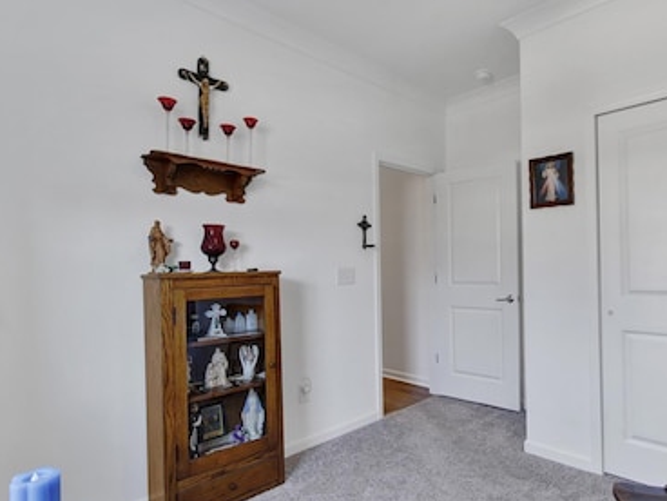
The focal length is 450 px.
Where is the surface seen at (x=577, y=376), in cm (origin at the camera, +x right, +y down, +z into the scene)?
(144, 74, 243)

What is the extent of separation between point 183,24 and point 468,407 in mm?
3319

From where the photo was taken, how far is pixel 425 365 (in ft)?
14.1

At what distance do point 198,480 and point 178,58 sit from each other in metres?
2.14

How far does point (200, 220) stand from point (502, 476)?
221cm

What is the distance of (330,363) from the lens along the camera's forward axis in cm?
314

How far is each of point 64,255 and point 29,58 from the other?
839mm

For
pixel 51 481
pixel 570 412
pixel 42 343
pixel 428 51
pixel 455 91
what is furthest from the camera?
pixel 455 91

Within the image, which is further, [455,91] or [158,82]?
[455,91]

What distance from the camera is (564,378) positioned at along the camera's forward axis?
250 centimetres

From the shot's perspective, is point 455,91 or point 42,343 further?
point 455,91

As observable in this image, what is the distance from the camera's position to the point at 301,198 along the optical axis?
3.04 metres

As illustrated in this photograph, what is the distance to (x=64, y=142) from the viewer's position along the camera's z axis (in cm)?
219

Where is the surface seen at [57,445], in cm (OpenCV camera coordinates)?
(-119, 86, 209)

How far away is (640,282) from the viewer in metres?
2.21

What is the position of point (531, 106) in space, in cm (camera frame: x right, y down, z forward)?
(126, -90, 271)

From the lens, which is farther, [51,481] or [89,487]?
[89,487]

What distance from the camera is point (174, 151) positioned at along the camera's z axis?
2503 mm

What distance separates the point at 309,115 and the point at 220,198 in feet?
2.95

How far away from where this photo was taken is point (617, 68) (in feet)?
7.64

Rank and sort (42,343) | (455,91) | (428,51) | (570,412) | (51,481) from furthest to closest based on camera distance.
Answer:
(455,91)
(428,51)
(570,412)
(42,343)
(51,481)

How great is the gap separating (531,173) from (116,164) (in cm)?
229

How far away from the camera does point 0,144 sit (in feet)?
6.69
